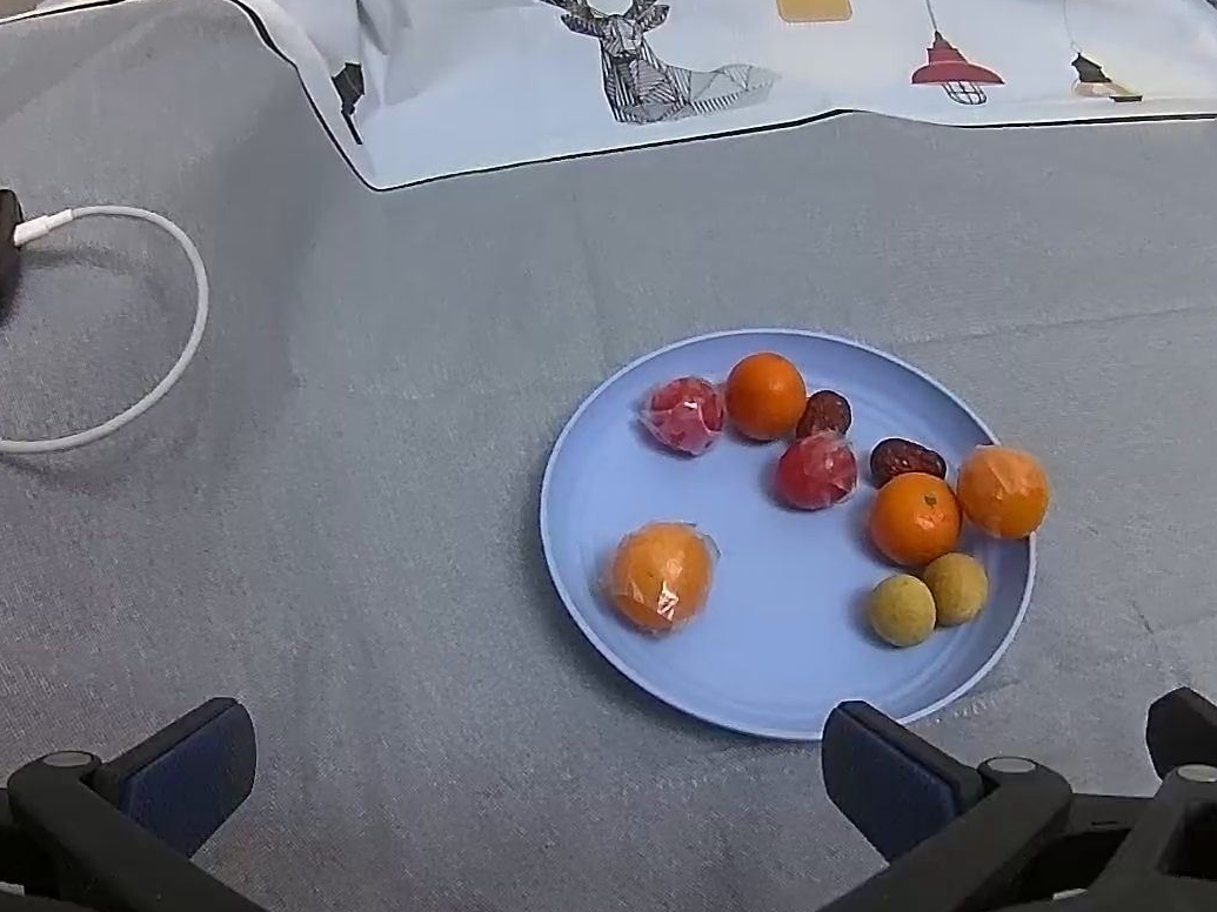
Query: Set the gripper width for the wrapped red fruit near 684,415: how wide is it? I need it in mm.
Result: roughly 34 millimeters
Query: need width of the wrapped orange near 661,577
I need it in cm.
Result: Around 3.9 centimeters across.
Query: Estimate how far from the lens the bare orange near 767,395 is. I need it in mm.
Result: 355 millimeters, roughly.
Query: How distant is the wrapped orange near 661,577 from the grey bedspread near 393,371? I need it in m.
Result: The distance is about 0.183 meters.
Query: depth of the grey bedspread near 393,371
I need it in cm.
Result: 41.5 centimeters, roughly.
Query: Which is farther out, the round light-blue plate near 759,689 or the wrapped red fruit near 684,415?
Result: The wrapped red fruit is more distant.
